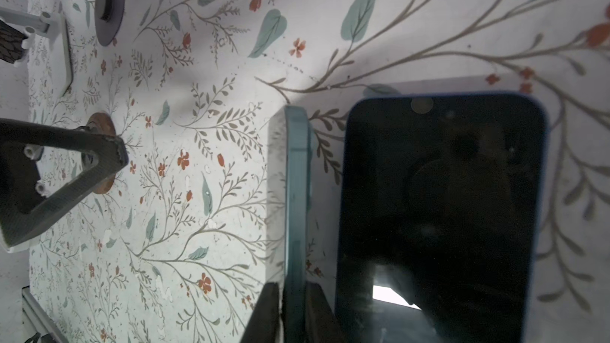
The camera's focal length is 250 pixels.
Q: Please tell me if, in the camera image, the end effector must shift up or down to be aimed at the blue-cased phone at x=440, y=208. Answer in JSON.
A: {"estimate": "up"}
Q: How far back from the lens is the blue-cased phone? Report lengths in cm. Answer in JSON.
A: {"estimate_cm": 10.2}
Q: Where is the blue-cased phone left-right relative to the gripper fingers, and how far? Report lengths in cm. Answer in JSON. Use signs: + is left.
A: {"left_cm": -6.0}
